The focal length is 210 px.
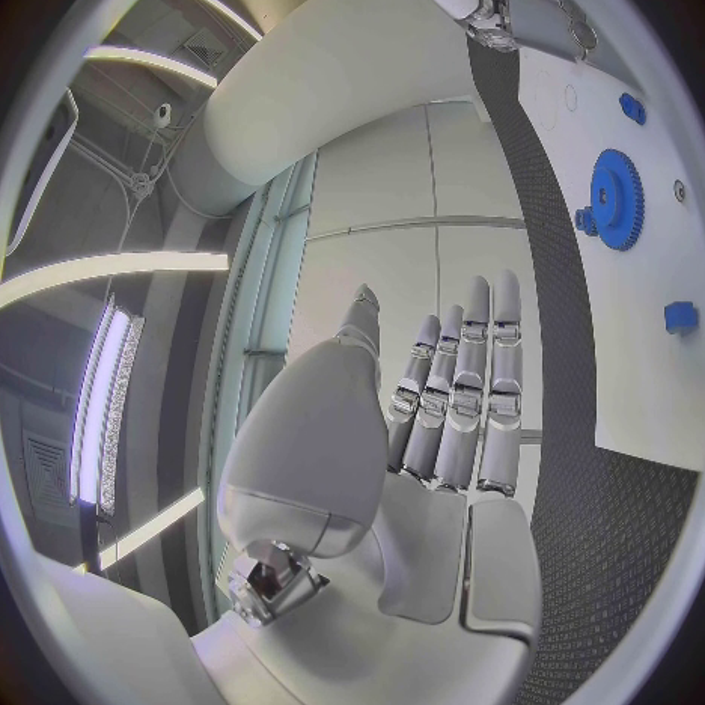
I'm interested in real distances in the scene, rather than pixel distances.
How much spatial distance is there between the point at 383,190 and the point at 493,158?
74.9 cm

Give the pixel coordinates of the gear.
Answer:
(613, 199)

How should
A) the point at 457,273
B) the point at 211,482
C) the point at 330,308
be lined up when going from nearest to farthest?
the point at 457,273 < the point at 330,308 < the point at 211,482

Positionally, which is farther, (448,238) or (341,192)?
(341,192)

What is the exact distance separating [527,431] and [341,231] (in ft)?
4.608

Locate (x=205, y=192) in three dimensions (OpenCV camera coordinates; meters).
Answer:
(-1.252, -1.089, 1.297)

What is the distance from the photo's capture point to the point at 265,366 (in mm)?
1764

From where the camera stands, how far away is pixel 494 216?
2.865 ft

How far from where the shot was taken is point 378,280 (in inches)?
44.20

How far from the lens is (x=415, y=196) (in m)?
1.084

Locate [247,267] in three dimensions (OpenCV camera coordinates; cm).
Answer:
(-97.4, -63.3, 171.9)

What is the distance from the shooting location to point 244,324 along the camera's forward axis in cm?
181.5

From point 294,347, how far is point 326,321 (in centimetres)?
26.1

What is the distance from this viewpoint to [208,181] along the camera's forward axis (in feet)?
4.008

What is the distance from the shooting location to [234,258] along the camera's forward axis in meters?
1.566

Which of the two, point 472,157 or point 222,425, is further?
point 222,425

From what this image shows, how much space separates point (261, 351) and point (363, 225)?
1251mm

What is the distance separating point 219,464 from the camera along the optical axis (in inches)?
63.64
